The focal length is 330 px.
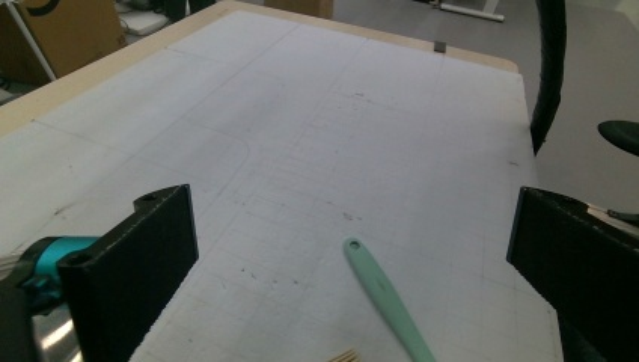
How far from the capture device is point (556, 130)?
1518mm

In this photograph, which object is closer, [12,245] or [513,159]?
[12,245]

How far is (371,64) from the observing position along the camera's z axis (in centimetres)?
48.6

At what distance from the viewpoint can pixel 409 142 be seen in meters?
0.360

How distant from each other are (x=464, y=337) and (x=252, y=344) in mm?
139

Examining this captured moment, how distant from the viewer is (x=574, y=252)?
6.4 centimetres

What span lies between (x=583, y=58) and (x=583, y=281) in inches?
111.31

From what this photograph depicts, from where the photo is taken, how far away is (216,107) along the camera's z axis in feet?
1.245

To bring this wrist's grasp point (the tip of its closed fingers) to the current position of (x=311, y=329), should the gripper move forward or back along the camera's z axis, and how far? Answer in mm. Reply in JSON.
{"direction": "forward", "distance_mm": 99}

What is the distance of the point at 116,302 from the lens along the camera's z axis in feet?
0.201

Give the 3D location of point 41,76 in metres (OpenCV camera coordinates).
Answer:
(-1.256, -0.470, 1.464)

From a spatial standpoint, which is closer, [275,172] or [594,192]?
[275,172]

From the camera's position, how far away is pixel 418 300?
23.1 centimetres

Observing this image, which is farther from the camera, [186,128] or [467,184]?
[186,128]

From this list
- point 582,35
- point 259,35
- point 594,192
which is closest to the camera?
point 259,35

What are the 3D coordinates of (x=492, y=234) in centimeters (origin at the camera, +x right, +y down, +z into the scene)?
(14.7, 4.6, 27.8)

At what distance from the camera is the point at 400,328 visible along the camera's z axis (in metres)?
0.212

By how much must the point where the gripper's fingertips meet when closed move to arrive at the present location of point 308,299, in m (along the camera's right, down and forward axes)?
(-0.018, 0.075, 0.113)

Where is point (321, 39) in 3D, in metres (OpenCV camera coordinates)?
(0.003, -0.229, 0.534)

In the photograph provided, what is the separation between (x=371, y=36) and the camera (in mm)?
581

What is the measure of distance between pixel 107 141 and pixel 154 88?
104 millimetres

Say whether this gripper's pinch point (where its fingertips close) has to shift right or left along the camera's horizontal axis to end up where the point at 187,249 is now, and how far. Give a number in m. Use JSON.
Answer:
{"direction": "left", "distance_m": 0.046}

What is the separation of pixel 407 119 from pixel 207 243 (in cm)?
26.5

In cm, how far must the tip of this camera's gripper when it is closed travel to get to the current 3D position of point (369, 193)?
19.1

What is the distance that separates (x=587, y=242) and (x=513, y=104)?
0.442 metres

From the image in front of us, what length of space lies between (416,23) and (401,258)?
2513 millimetres

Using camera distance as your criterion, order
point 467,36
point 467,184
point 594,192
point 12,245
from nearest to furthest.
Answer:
point 12,245, point 467,184, point 594,192, point 467,36
